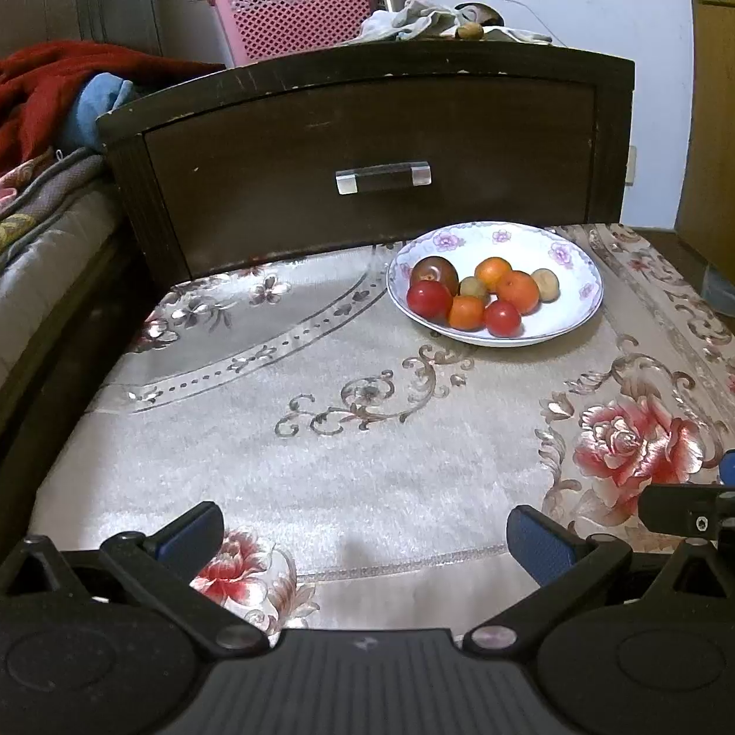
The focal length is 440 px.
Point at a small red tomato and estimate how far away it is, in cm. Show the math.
Position in the image: (502, 318)
Endpoints: (484, 318), (521, 318)
Size in pixels = 521 − 484 = 37 px
Real size ≈ 2.8 cm
Depth = focal length × real size / size in pixels = 440 × 2.8 / 37 = 33.3 cm
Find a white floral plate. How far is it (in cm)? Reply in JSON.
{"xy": [466, 244], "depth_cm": 39.9}
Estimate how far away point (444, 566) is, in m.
0.22
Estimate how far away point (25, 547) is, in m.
0.07
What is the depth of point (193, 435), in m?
0.31
